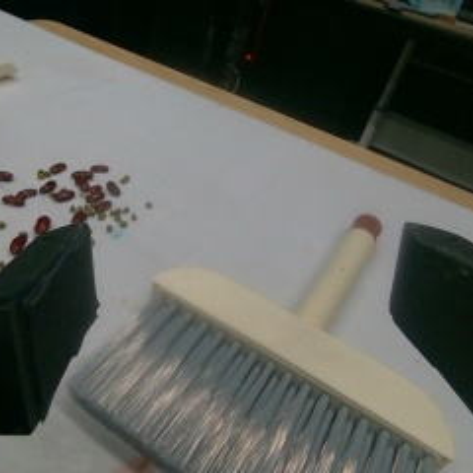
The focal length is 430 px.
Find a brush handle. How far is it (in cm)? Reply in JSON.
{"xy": [320, 306], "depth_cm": 26.4}
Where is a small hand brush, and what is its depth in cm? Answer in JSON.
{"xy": [223, 385], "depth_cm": 19.5}
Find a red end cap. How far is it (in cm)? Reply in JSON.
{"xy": [365, 221], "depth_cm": 33.3}
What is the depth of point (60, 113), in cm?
41.0
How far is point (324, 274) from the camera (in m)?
0.29
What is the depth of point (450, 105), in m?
1.48
